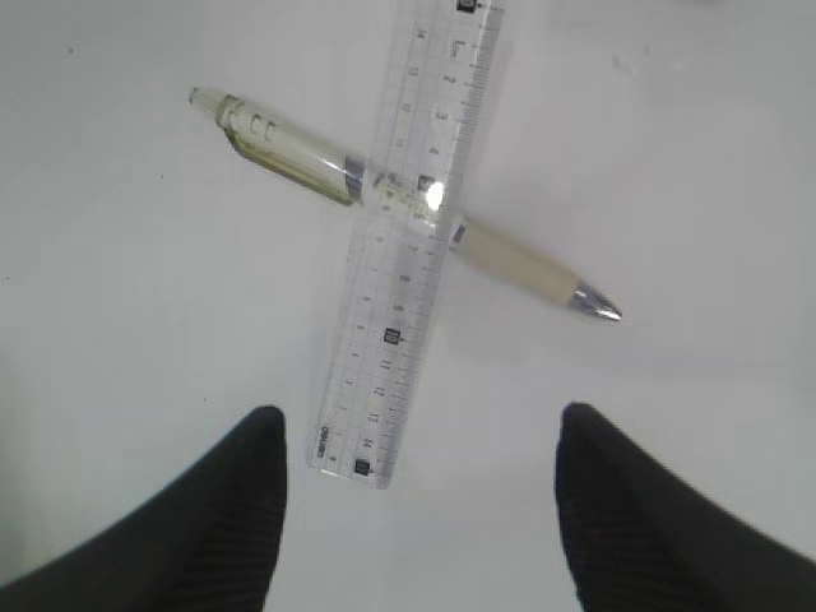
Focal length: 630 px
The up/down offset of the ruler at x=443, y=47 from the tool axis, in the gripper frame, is 7.1 centimeters up.
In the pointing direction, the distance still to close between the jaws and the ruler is 8.8 centimeters.
